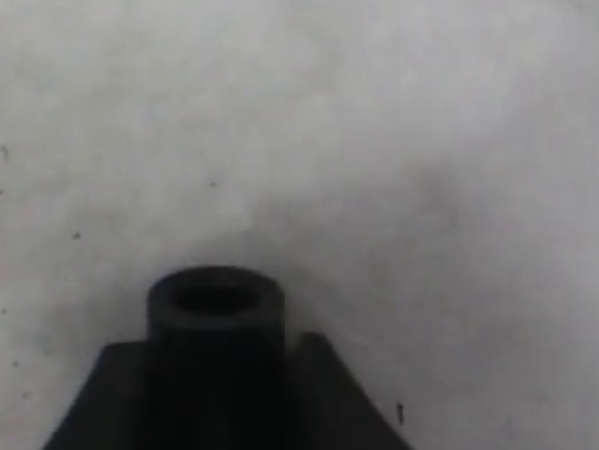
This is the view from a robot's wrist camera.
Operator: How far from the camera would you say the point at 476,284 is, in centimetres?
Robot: Approximately 14.1 centimetres.
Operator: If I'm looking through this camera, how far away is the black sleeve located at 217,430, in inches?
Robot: Somewhere near 4.1 inches.
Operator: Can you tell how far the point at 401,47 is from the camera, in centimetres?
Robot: The point at 401,47 sits about 12.5 centimetres away.
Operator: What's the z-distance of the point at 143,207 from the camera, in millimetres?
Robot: 129 millimetres, roughly.
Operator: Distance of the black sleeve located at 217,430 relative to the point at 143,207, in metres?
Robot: roughly 0.039 metres
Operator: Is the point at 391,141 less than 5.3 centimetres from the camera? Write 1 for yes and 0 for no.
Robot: 0
